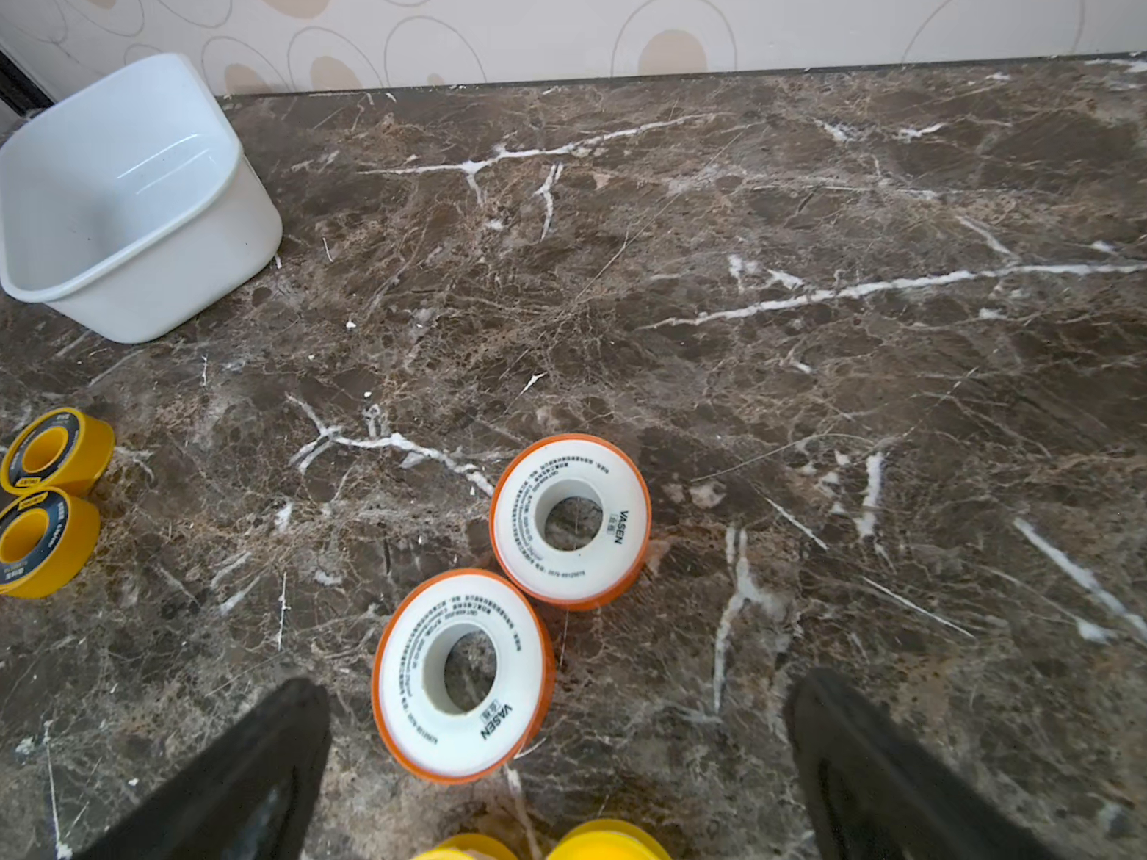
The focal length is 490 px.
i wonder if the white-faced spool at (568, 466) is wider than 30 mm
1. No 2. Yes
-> 2.
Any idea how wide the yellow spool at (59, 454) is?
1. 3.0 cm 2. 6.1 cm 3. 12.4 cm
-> 2.
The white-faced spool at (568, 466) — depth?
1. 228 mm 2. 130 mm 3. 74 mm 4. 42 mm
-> 1.
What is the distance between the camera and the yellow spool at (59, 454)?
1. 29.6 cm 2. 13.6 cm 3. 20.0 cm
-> 1.
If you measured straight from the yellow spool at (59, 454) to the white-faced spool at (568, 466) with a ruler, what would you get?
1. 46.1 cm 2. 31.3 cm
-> 2.
